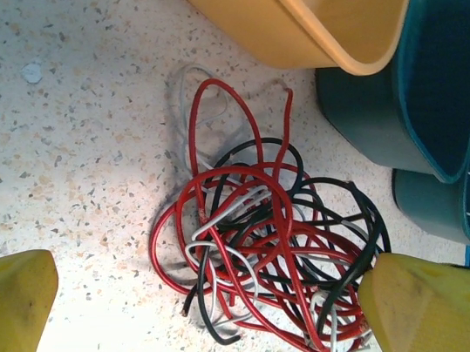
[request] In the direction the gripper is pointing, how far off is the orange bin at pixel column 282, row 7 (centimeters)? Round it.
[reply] Roughly 8 centimeters ahead of the tips.
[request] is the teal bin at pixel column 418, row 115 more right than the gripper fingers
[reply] yep
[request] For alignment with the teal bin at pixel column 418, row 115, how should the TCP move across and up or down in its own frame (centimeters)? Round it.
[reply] To center the teal bin at pixel column 418, row 115 on the tool axis, the gripper moves 20 centimeters to the right and 5 centimeters down.
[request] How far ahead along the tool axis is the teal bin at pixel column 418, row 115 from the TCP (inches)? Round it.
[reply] The teal bin at pixel column 418, row 115 is 10 inches ahead.
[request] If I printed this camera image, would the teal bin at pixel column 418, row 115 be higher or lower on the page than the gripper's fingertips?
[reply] The teal bin at pixel column 418, row 115 is higher in the camera image.
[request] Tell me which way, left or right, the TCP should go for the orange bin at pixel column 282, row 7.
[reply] Right, as far as I can tell.
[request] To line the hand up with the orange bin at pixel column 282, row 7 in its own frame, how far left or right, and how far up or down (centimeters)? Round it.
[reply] Go 3 centimeters to the right and 6 centimeters up.
